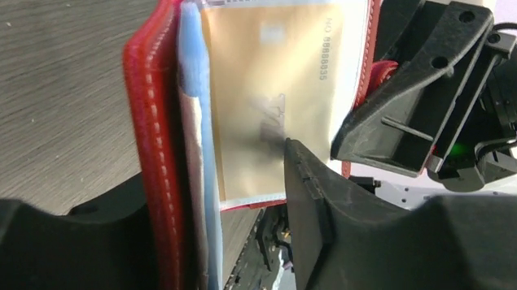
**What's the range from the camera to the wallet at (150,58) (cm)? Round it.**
The camera is 7 centimeters from the wallet at (150,58).

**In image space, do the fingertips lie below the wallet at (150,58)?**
Yes.

